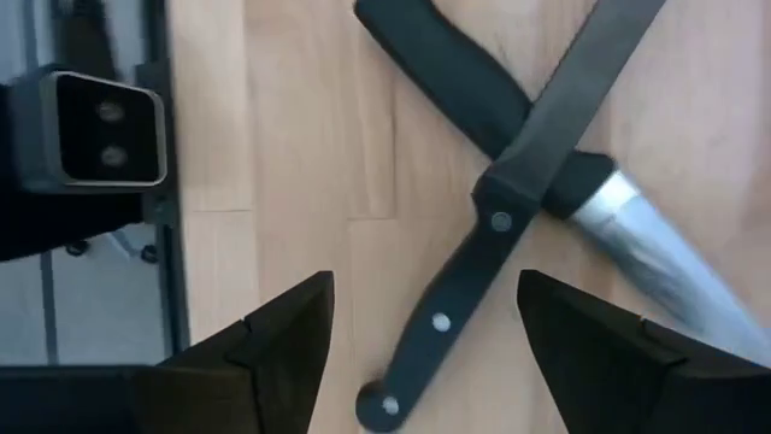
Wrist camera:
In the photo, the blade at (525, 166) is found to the right of the gripper.
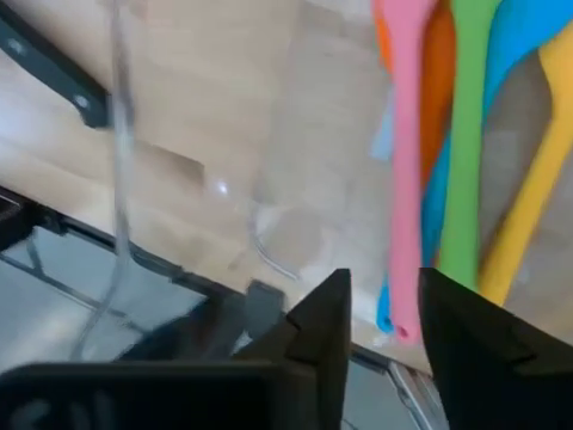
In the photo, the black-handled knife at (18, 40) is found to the left of the gripper.
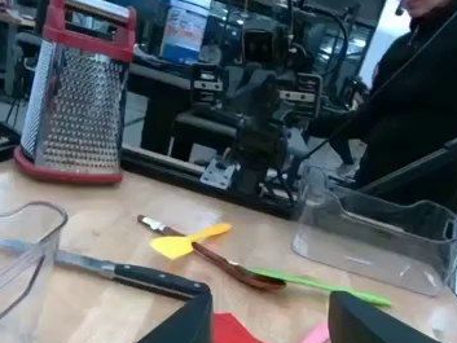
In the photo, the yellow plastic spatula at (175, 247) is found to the left of the gripper.
